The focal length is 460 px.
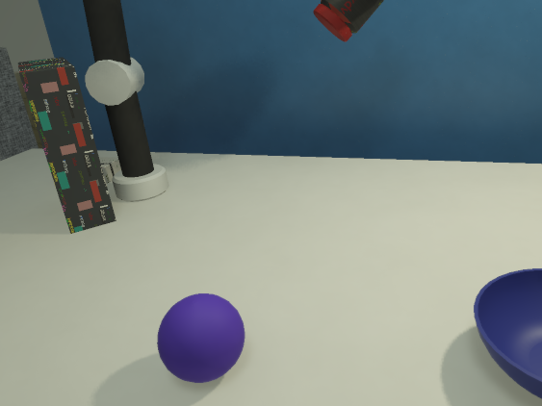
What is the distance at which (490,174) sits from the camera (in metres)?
0.675

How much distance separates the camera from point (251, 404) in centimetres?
34.7

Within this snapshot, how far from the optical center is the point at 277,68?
0.938 m

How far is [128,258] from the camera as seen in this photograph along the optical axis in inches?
22.47

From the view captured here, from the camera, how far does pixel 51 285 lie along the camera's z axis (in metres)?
0.536

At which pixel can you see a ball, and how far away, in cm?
[200, 338], 34.0 cm

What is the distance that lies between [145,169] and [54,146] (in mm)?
150

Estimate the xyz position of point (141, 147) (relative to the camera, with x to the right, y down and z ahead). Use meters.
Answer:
(-0.194, -0.084, 0.718)

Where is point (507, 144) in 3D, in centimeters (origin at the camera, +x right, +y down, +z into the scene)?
(44.4, -10.9, 83.1)

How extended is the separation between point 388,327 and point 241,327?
13.2cm

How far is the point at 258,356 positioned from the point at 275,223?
24.0 cm

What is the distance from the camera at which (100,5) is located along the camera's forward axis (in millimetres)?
628

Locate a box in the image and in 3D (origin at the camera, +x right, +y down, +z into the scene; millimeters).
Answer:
(67, 141), at (-256, -78, 611)

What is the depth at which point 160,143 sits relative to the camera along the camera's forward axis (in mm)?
1129

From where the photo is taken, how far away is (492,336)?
0.349 metres
